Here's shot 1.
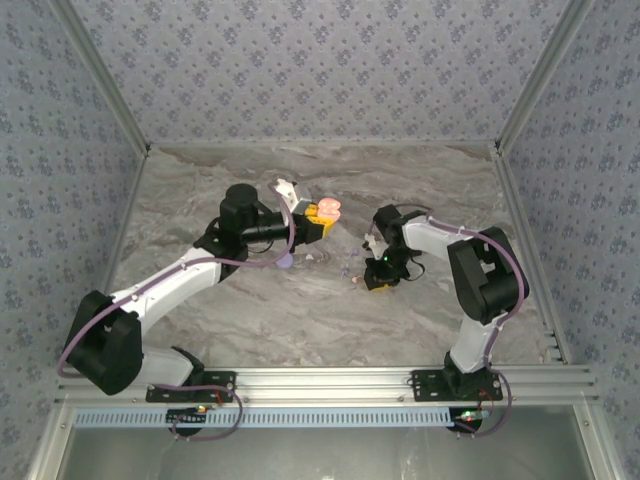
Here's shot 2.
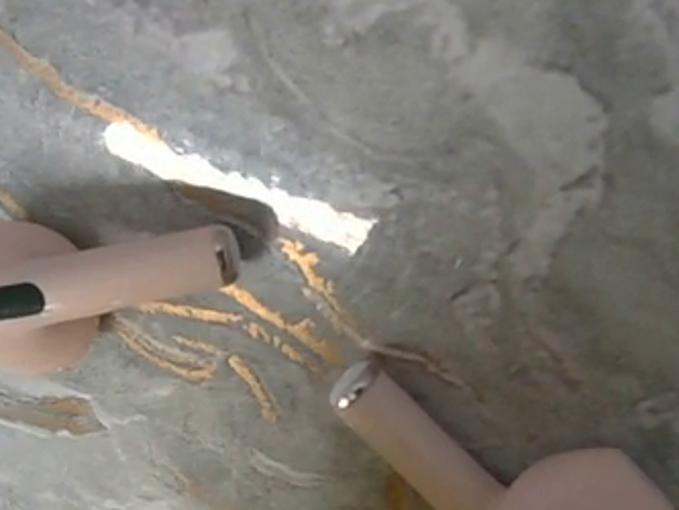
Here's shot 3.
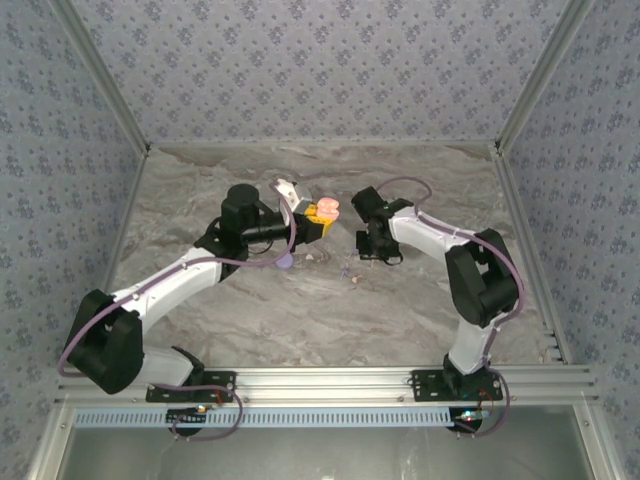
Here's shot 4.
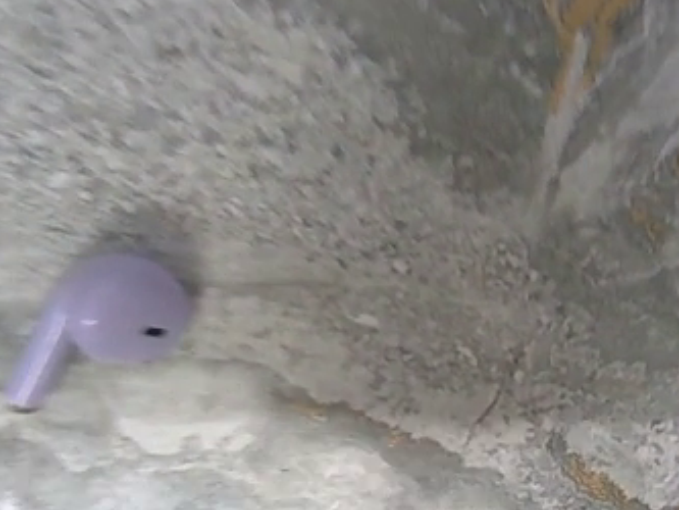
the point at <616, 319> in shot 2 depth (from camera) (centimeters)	6.5
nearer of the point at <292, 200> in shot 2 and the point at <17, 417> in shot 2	point at <292, 200> in shot 2
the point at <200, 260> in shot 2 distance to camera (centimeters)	7.2
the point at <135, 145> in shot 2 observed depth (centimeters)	7.6
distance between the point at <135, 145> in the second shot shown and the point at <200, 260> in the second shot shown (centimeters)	1.3
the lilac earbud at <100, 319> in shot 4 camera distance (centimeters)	10.9
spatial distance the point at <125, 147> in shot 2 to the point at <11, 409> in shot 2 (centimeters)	4.5
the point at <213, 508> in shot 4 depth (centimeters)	12.4
